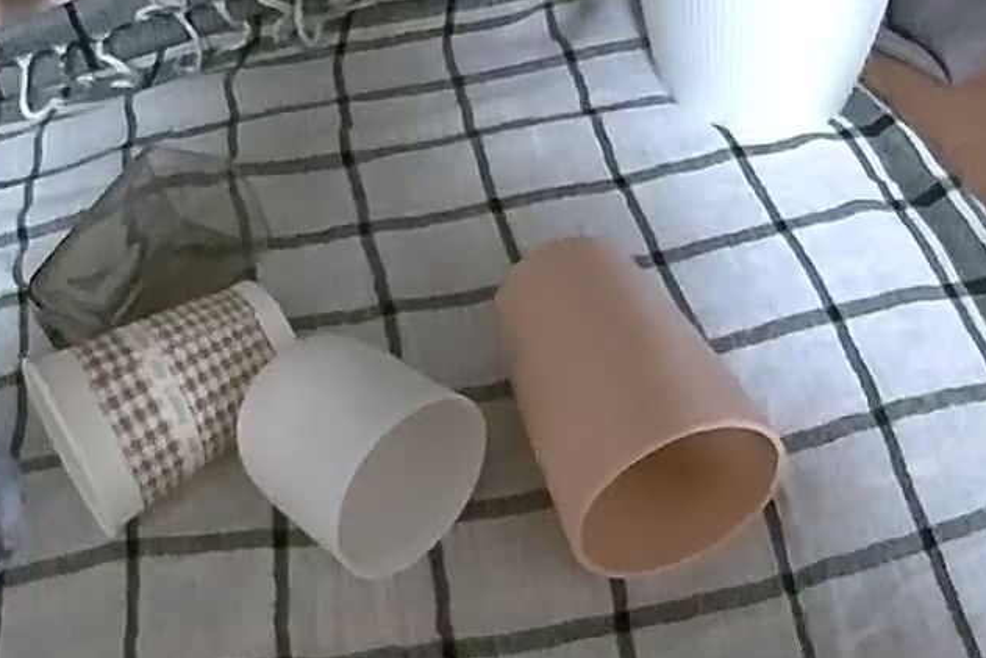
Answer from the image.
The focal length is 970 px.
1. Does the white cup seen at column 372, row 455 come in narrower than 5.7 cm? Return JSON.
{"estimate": false}
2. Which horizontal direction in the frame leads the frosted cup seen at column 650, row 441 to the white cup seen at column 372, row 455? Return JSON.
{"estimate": "left"}
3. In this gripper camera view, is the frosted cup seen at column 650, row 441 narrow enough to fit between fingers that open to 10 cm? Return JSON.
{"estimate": true}
